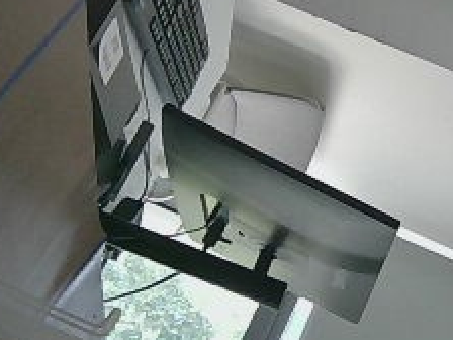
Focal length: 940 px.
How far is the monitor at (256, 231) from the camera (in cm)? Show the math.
Actual span ~ 31.0 cm
Edge pixels: (174, 191), (372, 288)
Span in the image = sqrt((372 - 174)**2 + (288 - 191)**2) = 220 px
Depth = focal length * actual span / span in the image = 940 * 31.0 / 220 = 132.5 cm
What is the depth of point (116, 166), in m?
1.343
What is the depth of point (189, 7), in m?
1.459
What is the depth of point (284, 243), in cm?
129.7
